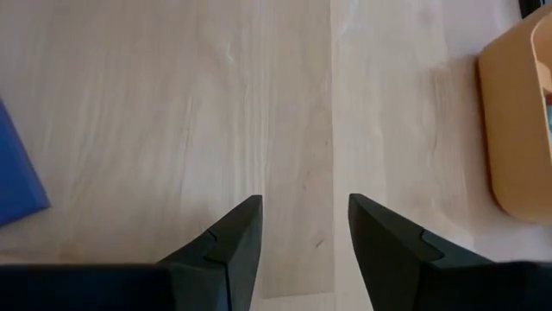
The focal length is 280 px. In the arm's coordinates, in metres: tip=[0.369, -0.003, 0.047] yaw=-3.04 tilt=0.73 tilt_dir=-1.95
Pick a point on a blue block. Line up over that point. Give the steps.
Blue block: pixel (23, 199)
Where the gripper would land: (257, 215)
Error right in the image ≈ -0.101 m
Error up in the image ≈ 0.001 m
Image right, in the arm's axes = (cos(yaw), sin(yaw)) = (cos(-3.04), sin(-3.04)) = (-0.995, -0.101)
Image up, in the arm's axes = (-sin(yaw), cos(yaw)) = (0.101, -0.995)
Move = error right × image right + error up × image up = -0.101 × (-0.995, -0.101) + 0.001 × (0.101, -0.995) = (0.101, 0.009) m
Goal = tip + move = (0.369, -0.003) + (0.101, 0.009) = (0.470, 0.006) m
Distance to move = √(0.101² + 0.009²) = 0.101 m
Lined up before the move (within 0.02 m)? 0.101 ≥ 0.02, so no
